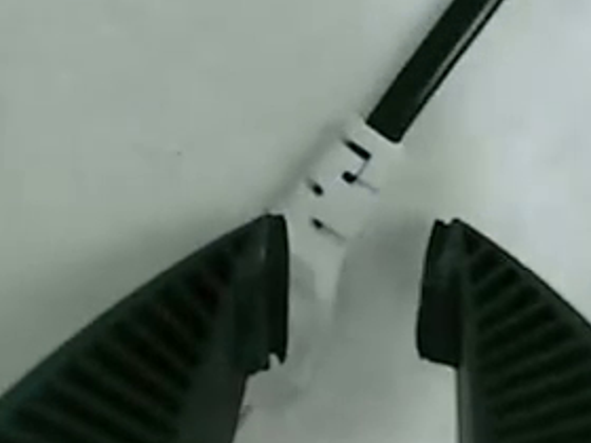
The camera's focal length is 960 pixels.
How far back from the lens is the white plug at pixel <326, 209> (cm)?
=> ~14.5 cm.
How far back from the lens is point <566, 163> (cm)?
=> ~13.7 cm.
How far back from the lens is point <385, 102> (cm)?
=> ~13.9 cm.
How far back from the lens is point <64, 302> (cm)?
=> ~16.0 cm.
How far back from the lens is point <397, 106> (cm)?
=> ~13.8 cm.
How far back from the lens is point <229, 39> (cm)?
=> ~14.3 cm.
